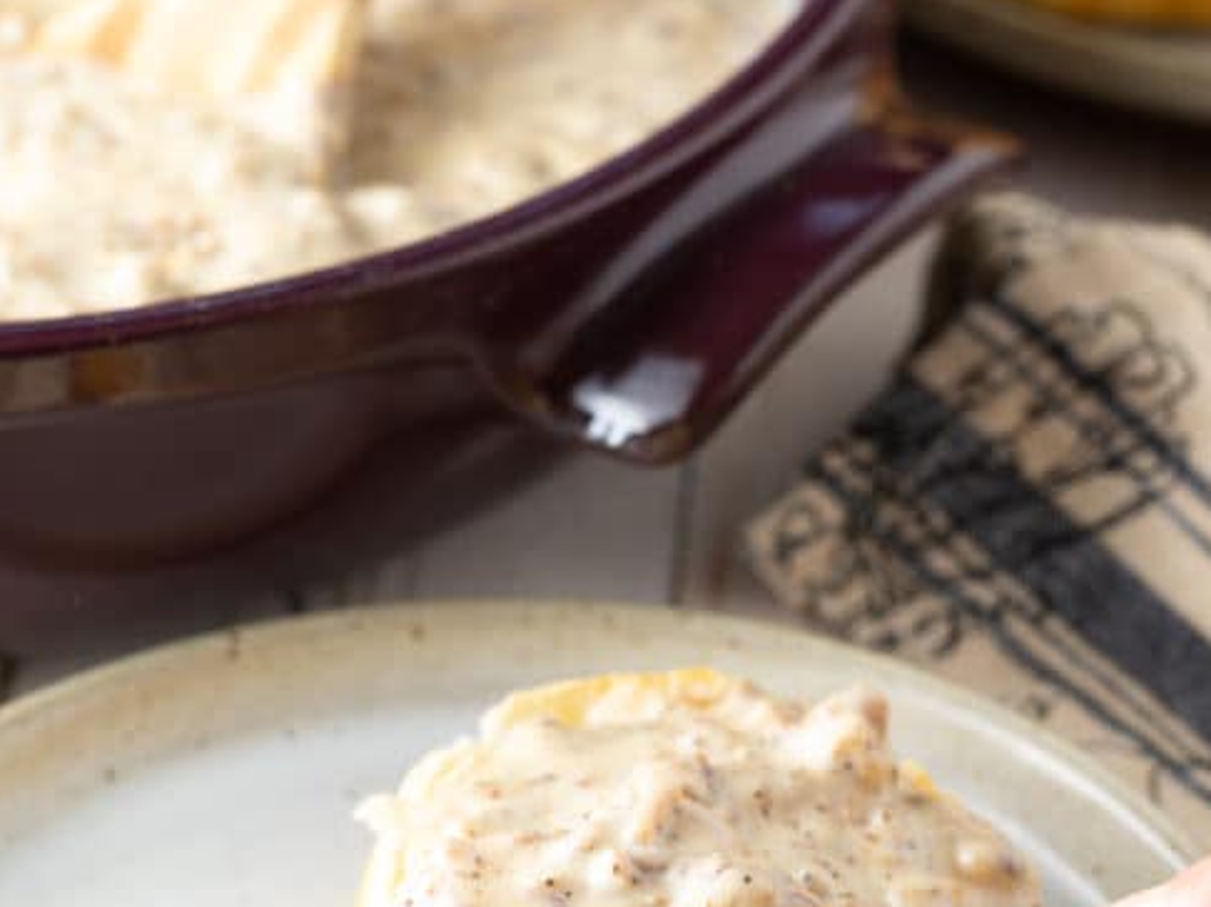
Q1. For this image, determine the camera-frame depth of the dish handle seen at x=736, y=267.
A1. 726 millimeters, roughly.

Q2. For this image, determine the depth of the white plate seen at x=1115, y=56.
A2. 882 millimeters, roughly.

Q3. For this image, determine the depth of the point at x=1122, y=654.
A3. 756 millimeters, roughly.

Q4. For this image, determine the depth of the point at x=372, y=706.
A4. 718 millimeters, roughly.

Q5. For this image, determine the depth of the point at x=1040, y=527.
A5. 774 millimeters, roughly.

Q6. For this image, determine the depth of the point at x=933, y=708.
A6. 713 millimeters, roughly.

